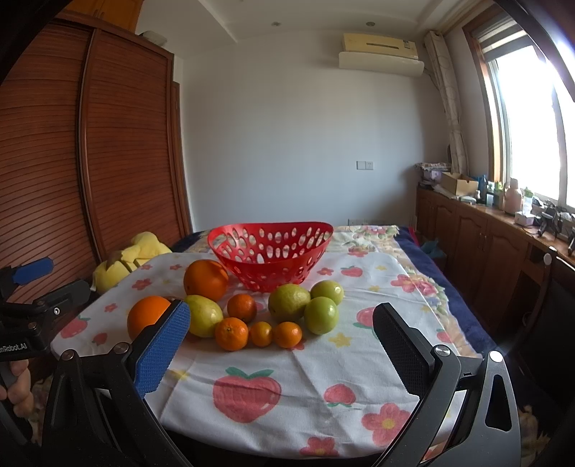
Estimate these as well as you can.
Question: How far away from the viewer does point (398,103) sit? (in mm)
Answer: 1698 mm

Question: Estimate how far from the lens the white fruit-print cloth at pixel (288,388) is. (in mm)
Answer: 208 mm

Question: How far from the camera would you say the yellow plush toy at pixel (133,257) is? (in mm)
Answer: 706 mm

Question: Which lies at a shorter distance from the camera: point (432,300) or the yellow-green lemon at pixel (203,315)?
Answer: The yellow-green lemon at pixel (203,315)

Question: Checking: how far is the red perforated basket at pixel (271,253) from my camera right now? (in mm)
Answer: 530 mm

